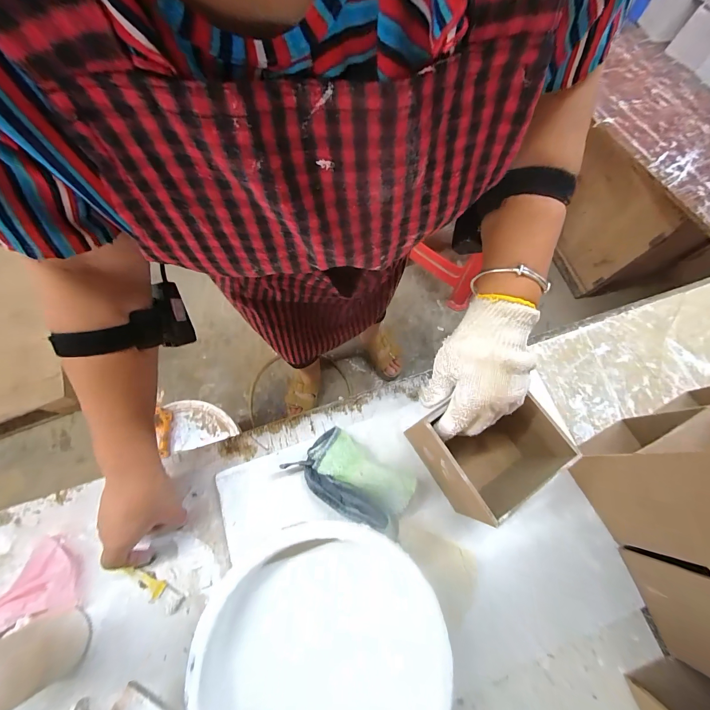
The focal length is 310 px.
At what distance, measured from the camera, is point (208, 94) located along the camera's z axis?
13.5cm

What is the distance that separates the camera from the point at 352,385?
1152 millimetres

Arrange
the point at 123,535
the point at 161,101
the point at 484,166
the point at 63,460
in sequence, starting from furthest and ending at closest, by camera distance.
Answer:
the point at 63,460 > the point at 123,535 > the point at 484,166 > the point at 161,101

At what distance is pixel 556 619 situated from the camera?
361mm

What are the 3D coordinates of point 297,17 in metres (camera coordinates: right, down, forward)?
(-0.024, -0.142, 0.132)

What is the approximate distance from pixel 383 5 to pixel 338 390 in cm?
105.8

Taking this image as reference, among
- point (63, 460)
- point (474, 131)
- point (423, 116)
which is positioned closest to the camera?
point (423, 116)

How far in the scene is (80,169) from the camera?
0.154 meters

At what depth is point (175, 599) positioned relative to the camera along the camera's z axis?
0.352 meters

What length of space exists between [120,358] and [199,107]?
0.750 feet

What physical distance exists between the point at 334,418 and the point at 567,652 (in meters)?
0.370

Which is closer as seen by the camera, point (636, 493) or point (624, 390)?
point (636, 493)

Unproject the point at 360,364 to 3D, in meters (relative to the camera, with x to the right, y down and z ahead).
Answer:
(0.019, 0.034, 1.166)

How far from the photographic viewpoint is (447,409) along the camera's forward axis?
301 millimetres

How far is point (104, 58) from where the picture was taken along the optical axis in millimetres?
121

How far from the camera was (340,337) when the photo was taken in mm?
740

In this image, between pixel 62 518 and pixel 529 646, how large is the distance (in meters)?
0.558

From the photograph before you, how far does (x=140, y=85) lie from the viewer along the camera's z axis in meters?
0.128

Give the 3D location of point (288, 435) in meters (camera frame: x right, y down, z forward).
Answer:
(-0.087, 0.105, 0.412)

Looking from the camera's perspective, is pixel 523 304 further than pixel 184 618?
No

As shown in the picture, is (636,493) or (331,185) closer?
(331,185)

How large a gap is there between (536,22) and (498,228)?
0.151 meters

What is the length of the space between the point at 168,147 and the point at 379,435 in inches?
13.93
